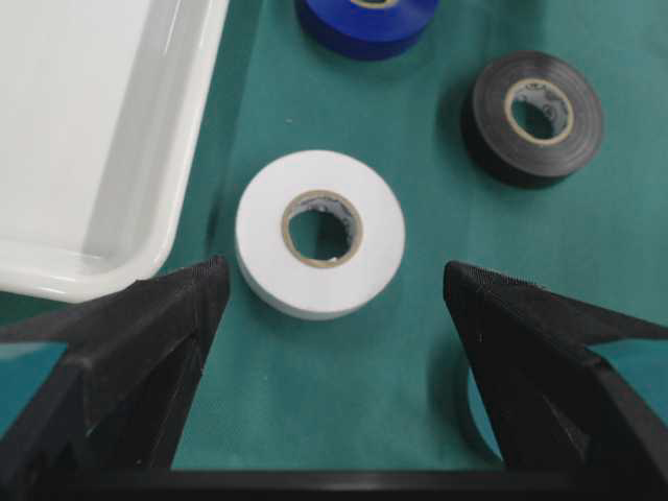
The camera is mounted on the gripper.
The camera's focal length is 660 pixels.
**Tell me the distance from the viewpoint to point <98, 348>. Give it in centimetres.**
around 10.0 centimetres

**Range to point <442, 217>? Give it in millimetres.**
around 323 millimetres

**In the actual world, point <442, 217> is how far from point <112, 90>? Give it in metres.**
around 0.168 metres

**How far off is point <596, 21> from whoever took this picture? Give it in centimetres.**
around 37.7 centimetres

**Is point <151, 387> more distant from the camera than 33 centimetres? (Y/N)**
N

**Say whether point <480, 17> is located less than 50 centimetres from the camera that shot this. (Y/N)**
Y

